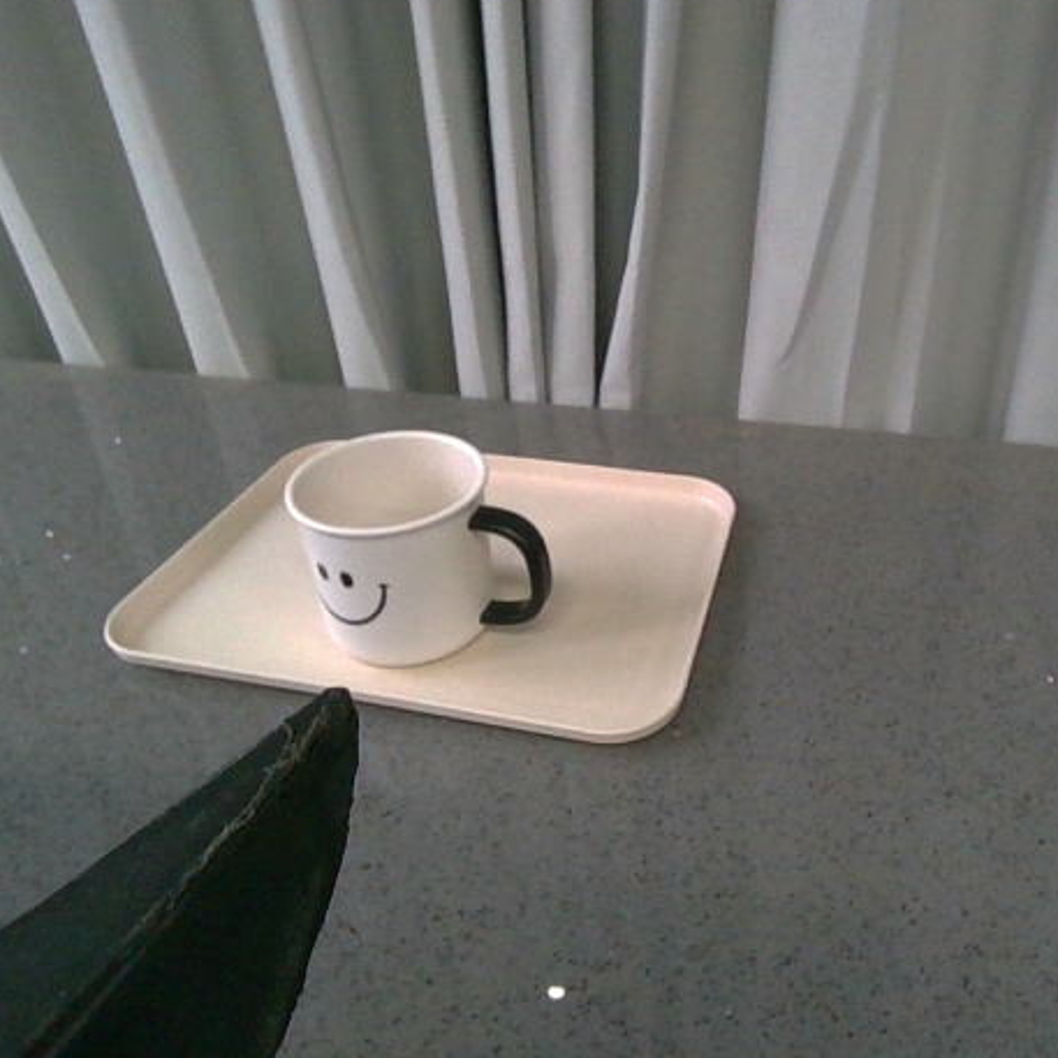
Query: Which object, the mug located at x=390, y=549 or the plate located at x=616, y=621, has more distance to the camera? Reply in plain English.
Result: Ranking the mug located at x=390, y=549 and the plate located at x=616, y=621 by depth, the farther comes out as the plate.
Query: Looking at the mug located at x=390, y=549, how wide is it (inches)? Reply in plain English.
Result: The mug located at x=390, y=549 has a width of 3.6 inches.
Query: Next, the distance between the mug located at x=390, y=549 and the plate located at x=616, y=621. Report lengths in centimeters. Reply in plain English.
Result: In the real scene, the mug located at x=390, y=549 and the plate located at x=616, y=621 are separated by 13.1 centimeters, point to point.
